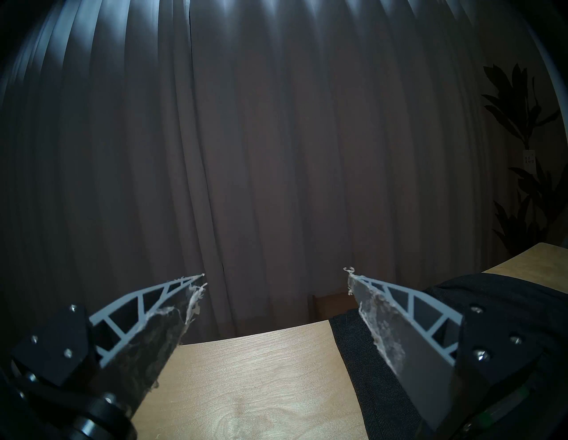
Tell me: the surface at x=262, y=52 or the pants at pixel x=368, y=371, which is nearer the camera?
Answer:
the pants at pixel x=368, y=371
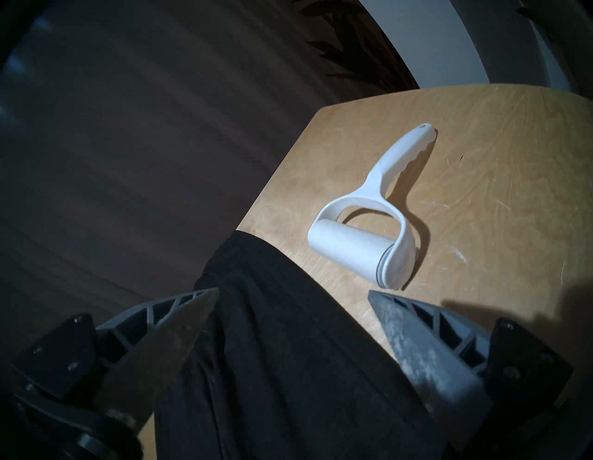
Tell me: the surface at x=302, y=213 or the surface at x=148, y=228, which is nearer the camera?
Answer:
the surface at x=302, y=213
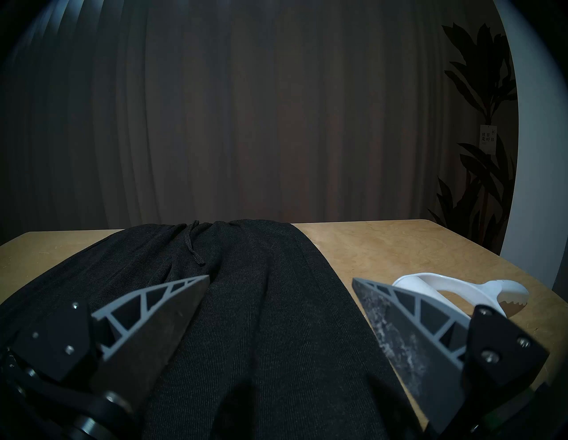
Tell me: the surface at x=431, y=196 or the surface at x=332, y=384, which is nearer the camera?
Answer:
the surface at x=332, y=384
